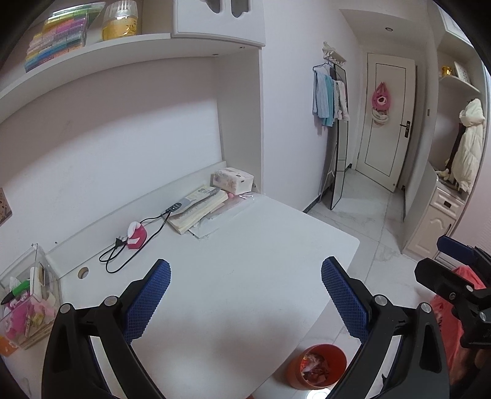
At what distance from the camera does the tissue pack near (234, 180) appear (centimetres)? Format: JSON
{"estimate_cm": 63.8}
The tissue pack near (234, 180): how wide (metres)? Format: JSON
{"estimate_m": 0.094}
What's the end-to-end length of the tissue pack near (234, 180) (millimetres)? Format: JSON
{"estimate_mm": 152}
